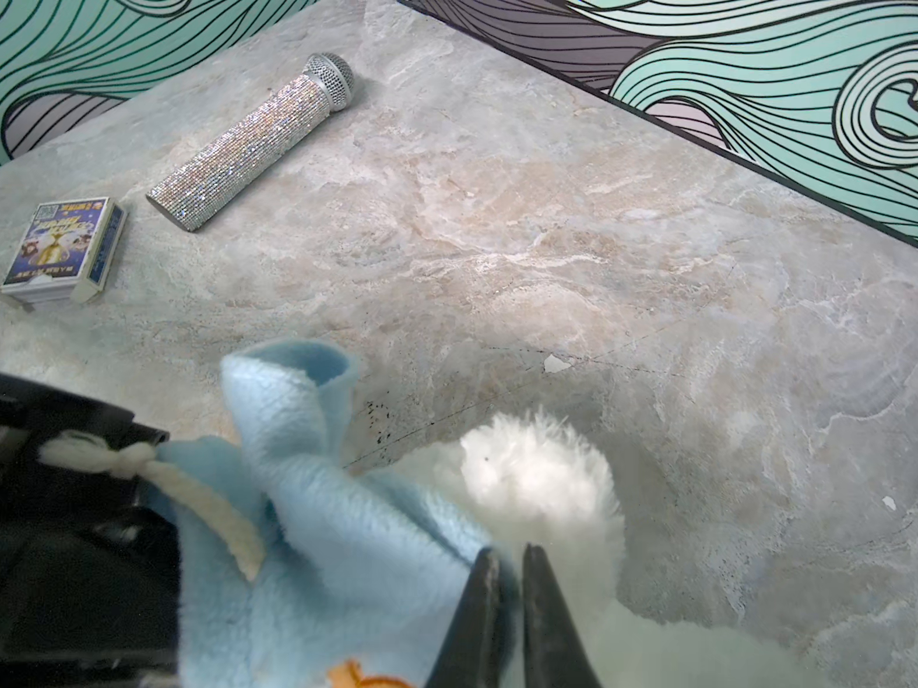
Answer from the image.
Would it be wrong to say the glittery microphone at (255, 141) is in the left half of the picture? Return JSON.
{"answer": "no"}
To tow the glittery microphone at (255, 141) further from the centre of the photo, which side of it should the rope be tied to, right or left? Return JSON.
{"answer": "left"}
